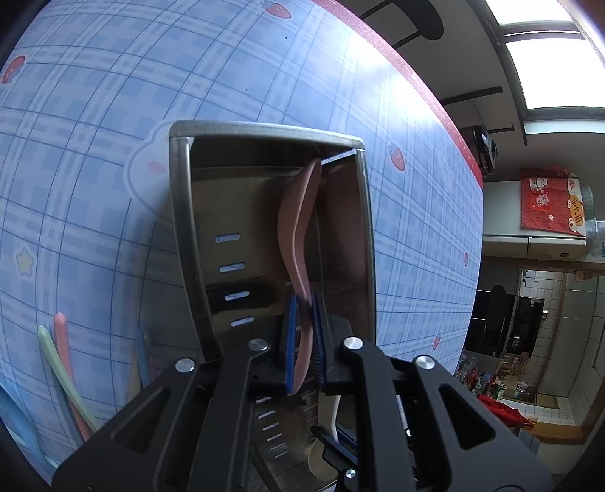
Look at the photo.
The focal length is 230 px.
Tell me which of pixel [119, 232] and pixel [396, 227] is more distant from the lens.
pixel [396, 227]
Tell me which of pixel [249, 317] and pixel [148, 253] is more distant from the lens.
pixel [249, 317]
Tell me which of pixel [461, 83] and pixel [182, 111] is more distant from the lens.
pixel [461, 83]
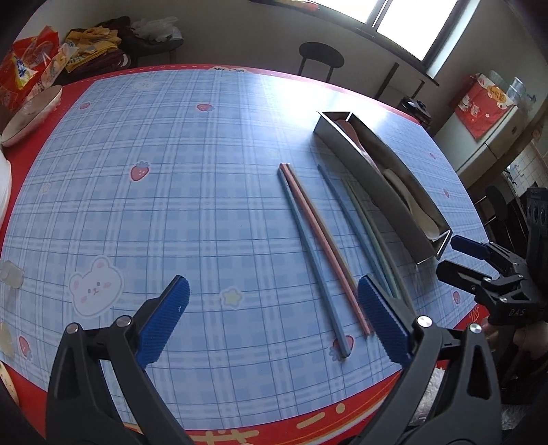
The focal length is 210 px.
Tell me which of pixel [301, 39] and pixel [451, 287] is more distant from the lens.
pixel [301, 39]
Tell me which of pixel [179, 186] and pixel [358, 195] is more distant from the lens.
pixel [358, 195]
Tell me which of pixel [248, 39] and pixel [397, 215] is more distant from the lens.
pixel [248, 39]
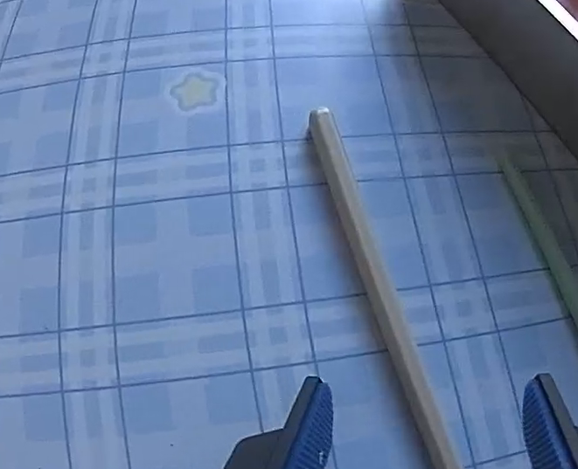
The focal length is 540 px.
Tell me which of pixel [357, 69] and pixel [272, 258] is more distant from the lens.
pixel [357, 69]
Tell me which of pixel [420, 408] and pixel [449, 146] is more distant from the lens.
pixel [449, 146]
